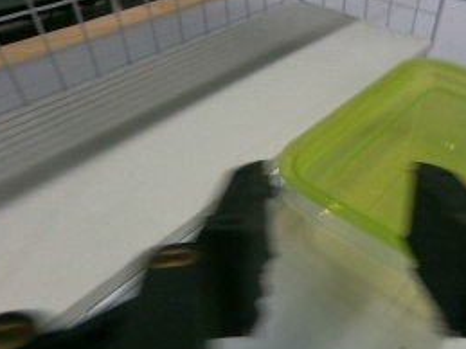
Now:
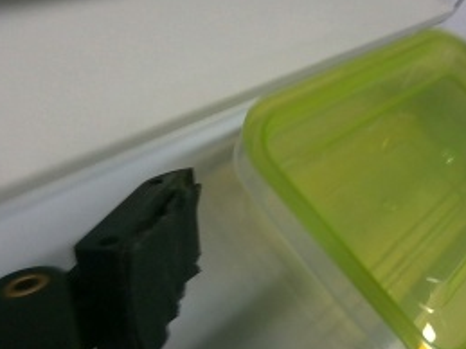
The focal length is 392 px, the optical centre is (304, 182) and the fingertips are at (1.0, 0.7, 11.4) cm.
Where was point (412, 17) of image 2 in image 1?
[398, 58]
